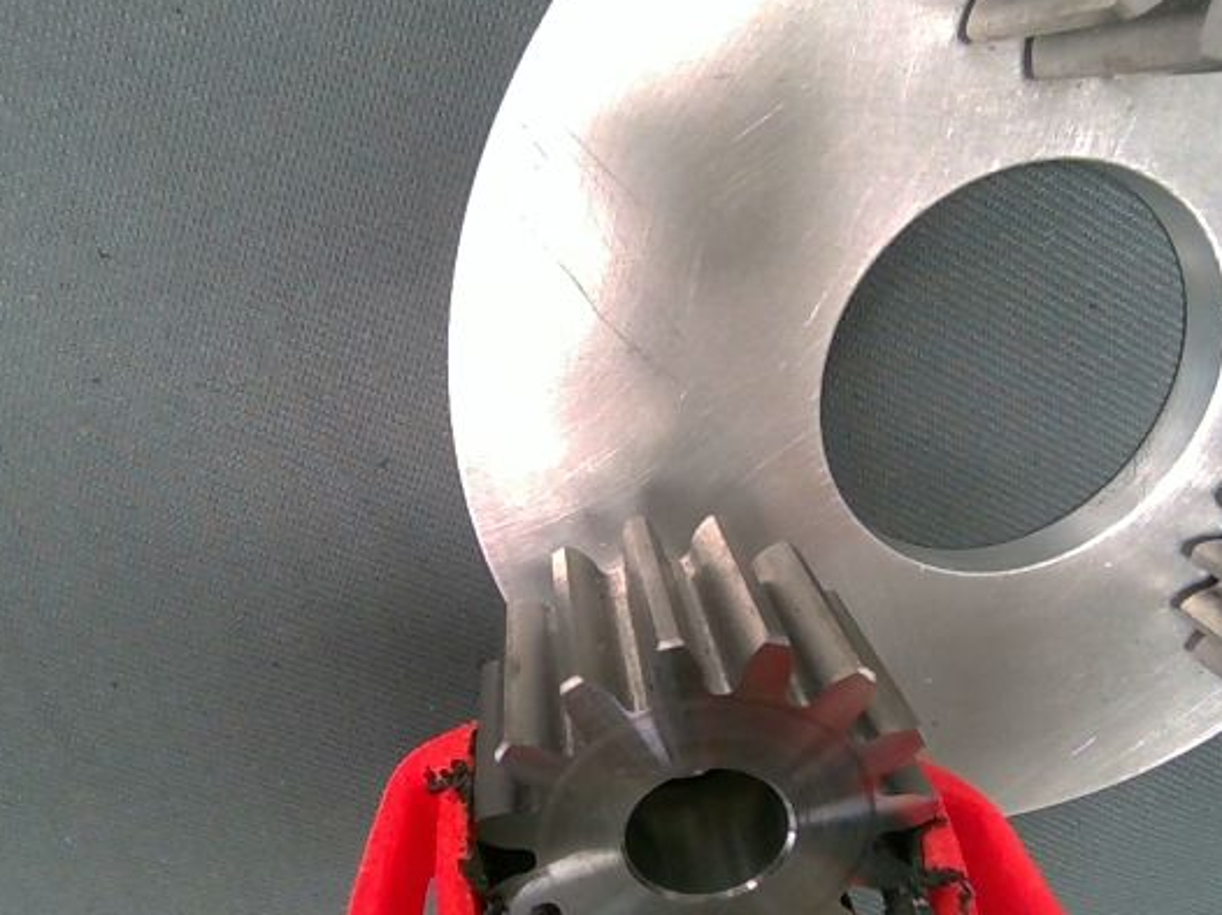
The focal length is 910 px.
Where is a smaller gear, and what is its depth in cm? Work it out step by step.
Position in the image: (695, 741)
Endpoints: (485, 842), (882, 672)
Span in pixels = √((882 − 485)² + (842 − 672)²) = 432 px
True span ≈ 3.8 cm
Distance from the camera = focal length × true span ÷ span in pixels = 910 × 3.8 ÷ 432 = 8.0 cm
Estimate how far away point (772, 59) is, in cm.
9.4
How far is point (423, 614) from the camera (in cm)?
12.7
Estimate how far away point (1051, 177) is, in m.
0.11
